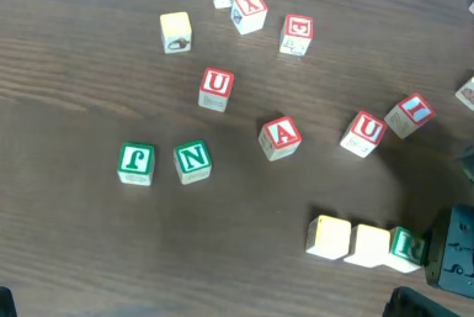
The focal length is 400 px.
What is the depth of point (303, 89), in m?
0.45
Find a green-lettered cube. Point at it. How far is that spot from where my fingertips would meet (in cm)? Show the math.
Where the fingertips would meet: pixel (193, 311), depth ~ 9.5 cm
Green-lettered cube: pixel (136, 164), depth ~ 37.2 cm
Forward = object depth - fingertip depth = 37.2 - 9.5 = 27.7 cm
Right of the fingertips ~ -5.6 cm
Down from the fingertips ~ -3.8 cm
Total distance = sqrt(forward**2 + right**2 + down**2) = sqrt(27.7**2 + (-5.6)**2 + (-3.8)**2) = 28.5 cm
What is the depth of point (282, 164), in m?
0.41
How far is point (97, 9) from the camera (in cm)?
47.5
